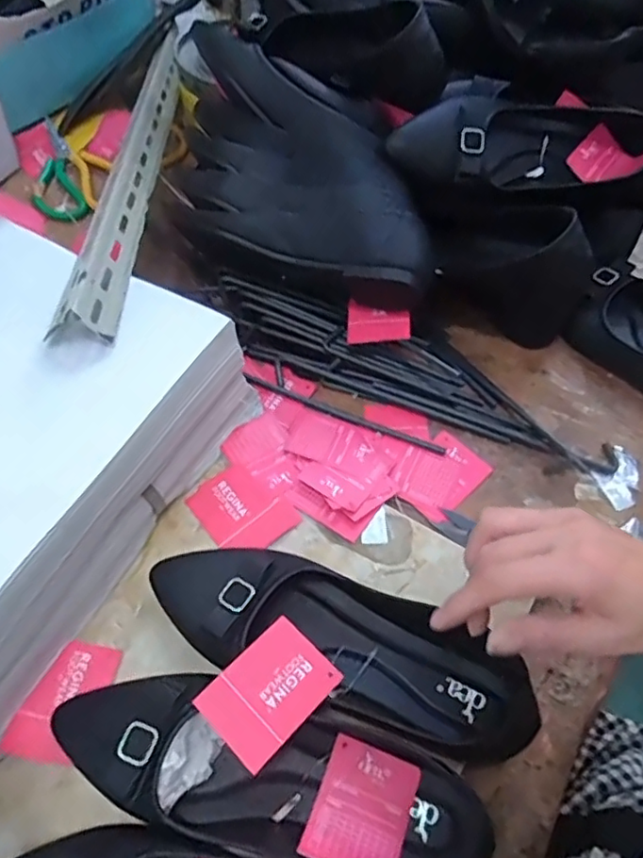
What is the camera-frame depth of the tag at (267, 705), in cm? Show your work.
Opposite edges: (315, 646), (221, 740)
True size across the view ≈ 8.1 cm
Apparent size = √((315 - 221)² + (740 - 646)²) = 133 px
Focal length ≈ 600 px
Distance = focal length · true size / apparent size = 600 · 8.1 / 133 = 36.5 cm
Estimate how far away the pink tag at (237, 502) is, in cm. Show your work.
Opposite edges: (215, 475), (270, 546)
True size across the view ≈ 7.0 cm
Apparent size = √((270 - 215)² + (546 - 475)²) = 90 px
Distance = focal length · true size / apparent size = 600 · 7.0 / 90 = 46.7 cm
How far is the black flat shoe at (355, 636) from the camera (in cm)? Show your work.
Opposite edges: (150, 570), (541, 720)
True size across the view ≈ 28.5 cm
Apparent size = √((541 - 150)² + (720 - 570)²) = 419 px
Distance = focal length · true size / apparent size = 600 · 28.5 / 419 = 40.8 cm
